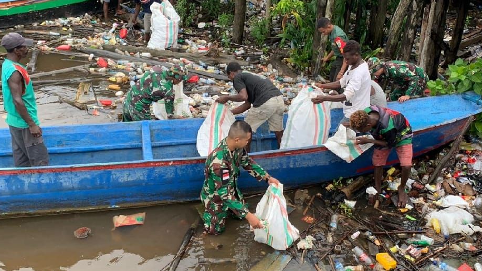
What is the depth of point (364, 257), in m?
5.04
